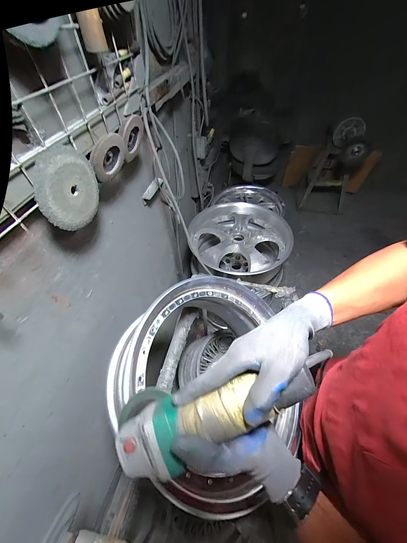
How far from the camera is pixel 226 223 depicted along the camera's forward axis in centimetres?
119.9

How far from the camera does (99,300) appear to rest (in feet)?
1.967

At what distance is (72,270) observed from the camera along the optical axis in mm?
495

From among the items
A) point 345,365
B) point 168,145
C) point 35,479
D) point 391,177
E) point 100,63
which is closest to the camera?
point 345,365

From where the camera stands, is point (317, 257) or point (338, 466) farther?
point (317, 257)

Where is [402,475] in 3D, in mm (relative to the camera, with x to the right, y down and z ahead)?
(164, 168, 178)

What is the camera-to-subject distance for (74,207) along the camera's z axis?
38.3 cm

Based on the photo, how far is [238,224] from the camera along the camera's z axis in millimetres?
1076

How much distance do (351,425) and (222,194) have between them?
1.394m

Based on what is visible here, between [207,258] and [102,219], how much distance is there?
505 mm

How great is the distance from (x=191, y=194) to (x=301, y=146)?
1020mm

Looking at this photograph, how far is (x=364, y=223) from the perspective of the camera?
175.3 centimetres

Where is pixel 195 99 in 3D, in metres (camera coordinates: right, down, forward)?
(-0.035, -0.778, 0.975)

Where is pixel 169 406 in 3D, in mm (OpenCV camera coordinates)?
(-42, 166, 265)

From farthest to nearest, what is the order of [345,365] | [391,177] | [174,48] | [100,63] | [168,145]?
[391,177] > [174,48] > [168,145] > [100,63] > [345,365]

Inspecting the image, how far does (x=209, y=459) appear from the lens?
22.8cm

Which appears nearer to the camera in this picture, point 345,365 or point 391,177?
point 345,365

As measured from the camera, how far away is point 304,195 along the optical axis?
194.0 centimetres

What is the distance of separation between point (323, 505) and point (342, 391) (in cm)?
12.5

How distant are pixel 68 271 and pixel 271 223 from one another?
0.951 m

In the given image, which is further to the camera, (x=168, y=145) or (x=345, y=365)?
(x=168, y=145)

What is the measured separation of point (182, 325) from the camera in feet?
2.152

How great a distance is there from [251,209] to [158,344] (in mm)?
857
